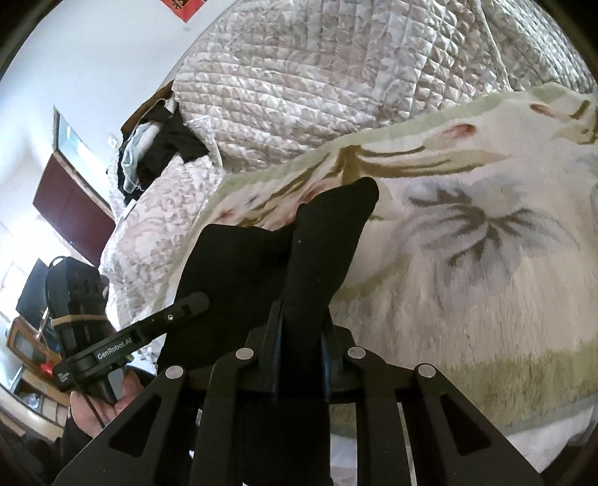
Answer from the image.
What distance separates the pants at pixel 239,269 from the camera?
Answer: Approximately 20.3 centimeters.
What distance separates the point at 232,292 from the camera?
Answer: Approximately 19.4 centimeters.
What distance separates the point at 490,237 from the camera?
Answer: Approximately 14.9 centimeters.
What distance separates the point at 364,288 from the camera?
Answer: Approximately 20.1 centimeters.
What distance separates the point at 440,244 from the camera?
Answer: Approximately 17.9 centimeters.
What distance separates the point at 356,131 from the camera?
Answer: Approximately 44.9 centimeters.
